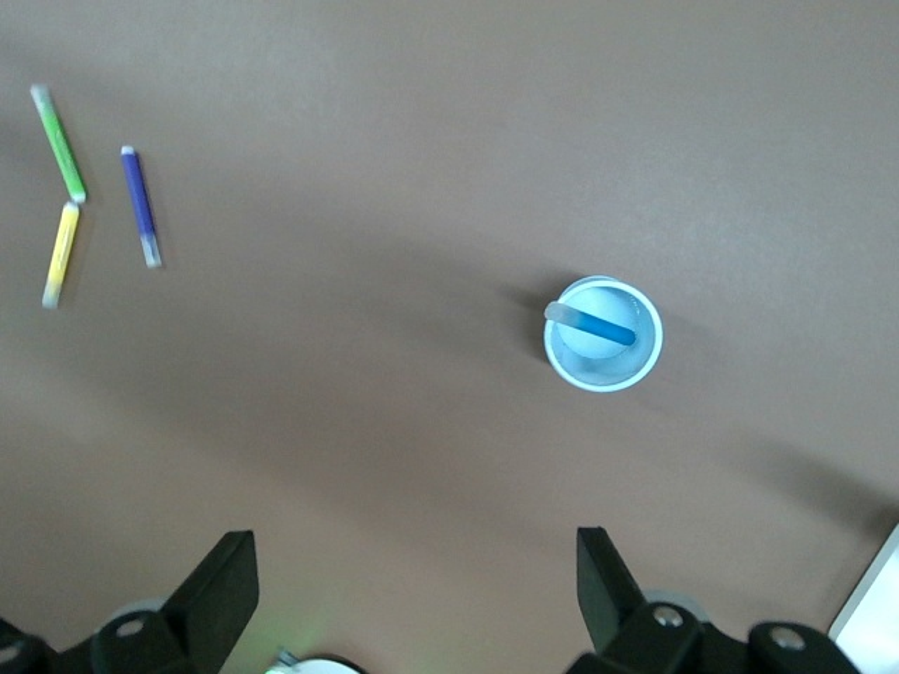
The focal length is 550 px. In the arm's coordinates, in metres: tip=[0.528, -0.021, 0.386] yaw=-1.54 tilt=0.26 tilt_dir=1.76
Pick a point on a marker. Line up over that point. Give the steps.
Marker: at (590, 323)
Spot straight below the gripper: (539, 338)
Offset right in the picture ≈ 0.049 m
Offset up in the picture ≈ 0.026 m
Picture right, in the arm's axes = (cos(yaw), sin(yaw)) = (cos(-1.54), sin(-1.54)) = (0.031, -1.000)
Picture up, in the arm's axes = (-sin(yaw), cos(yaw)) = (1.000, 0.031)
Move = offset right · picture right + offset up · picture up = 0.049 · (0.031, -1.000) + 0.026 · (1.000, 0.031) = (0.028, -0.048) m
Target = tip + move = (0.528, -0.021) + (0.028, -0.048) = (0.556, -0.069) m
Distance to move = √(0.028² + (-0.048)²) = 0.056 m
Lined up to begin with (within 0.02 m)? 0.056 ≥ 0.02, so no
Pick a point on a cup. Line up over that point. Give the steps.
Cup: at (628, 362)
Spot straight below the gripper: (539, 338)
Offset right in the picture ≈ 0.081 m
Offset up in the picture ≈ -0.010 m
Picture right, in the arm's axes = (cos(yaw), sin(yaw)) = (cos(-1.54), sin(-1.54)) = (0.031, -1.000)
Picture up, in the arm's axes = (-sin(yaw), cos(yaw)) = (1.000, 0.031)
Move = offset right · picture right + offset up · picture up = 0.081 · (0.031, -1.000) + (-0.010) · (1.000, 0.031) = (-0.007, -0.081) m
Target = tip + move = (0.528, -0.021) + (-0.007, -0.081) = (0.521, -0.102) m
Distance to move = √((-0.007)² + (-0.081)²) = 0.081 m
Lined up to begin with (within 0.02 m)? 0.081 ≥ 0.02, so no
